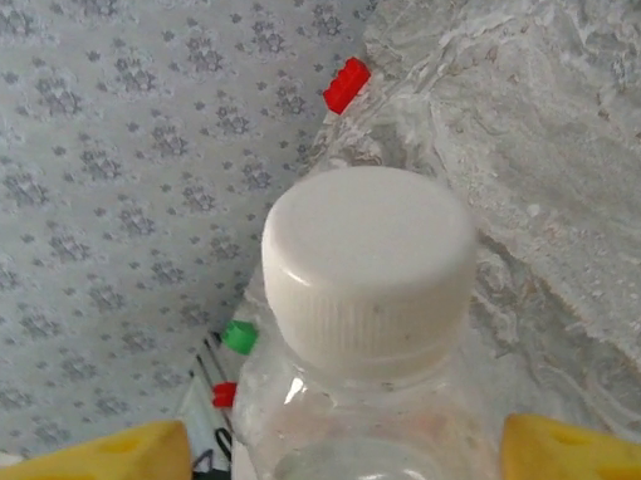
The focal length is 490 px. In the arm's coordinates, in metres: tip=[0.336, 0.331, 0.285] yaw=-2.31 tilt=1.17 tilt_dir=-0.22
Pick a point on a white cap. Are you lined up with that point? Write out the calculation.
White cap: at (370, 261)
Going straight down, the gripper lands at: (345, 441)
Error right in the image ≈ 0.026 m
Error up in the image ≈ 0.022 m
Image right, in the arm's axes = (cos(yaw), sin(yaw)) = (cos(-2.31), sin(-2.31)) = (-0.674, -0.739)
Image up, in the arm's axes = (-sin(yaw), cos(yaw)) = (0.739, -0.674)
Move = error right · image right + error up · image up = 0.026 · (-0.674, -0.739) + 0.022 · (0.739, -0.674) = (-0.001, -0.034) m
Goal = tip + move = (0.336, 0.331) + (-0.001, -0.034) = (0.335, 0.297) m
Distance to move = √((-0.001)² + (-0.034)²) = 0.034 m
Lined up (within 0.02 m)? 0.034 ≥ 0.02, so no
